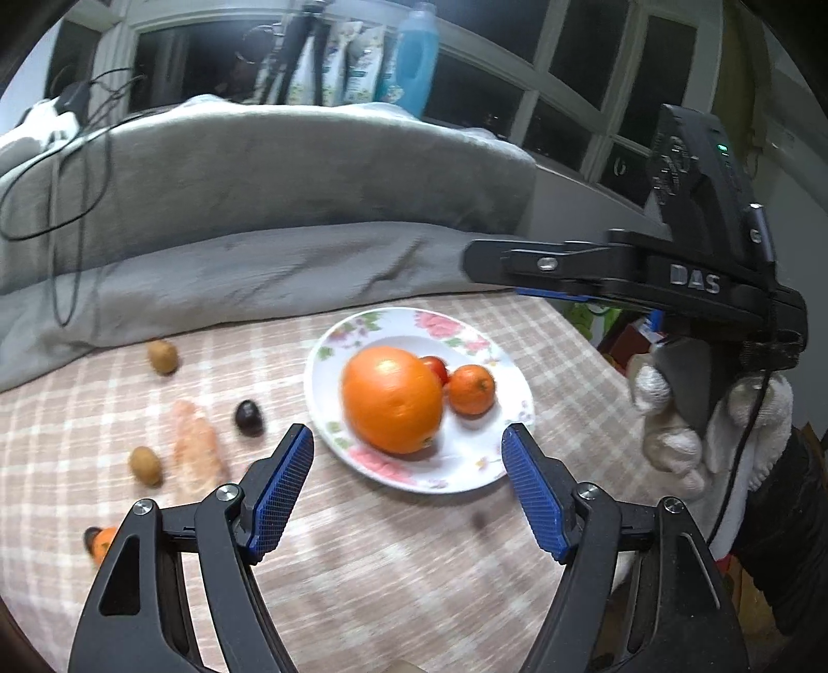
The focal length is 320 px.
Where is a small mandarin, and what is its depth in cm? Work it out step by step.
Location: (470, 390)
Opposite edges: (470, 364), (470, 418)
Span in pixels = 418 - 364 = 54 px
Actual span ≈ 4.3 cm
Depth = focal length * actual span / span in pixels = 320 * 4.3 / 54 = 25.5 cm
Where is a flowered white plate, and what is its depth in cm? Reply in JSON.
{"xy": [515, 381], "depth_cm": 26.5}
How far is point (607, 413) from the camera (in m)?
0.301
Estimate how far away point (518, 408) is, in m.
0.247
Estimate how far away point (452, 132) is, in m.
0.314
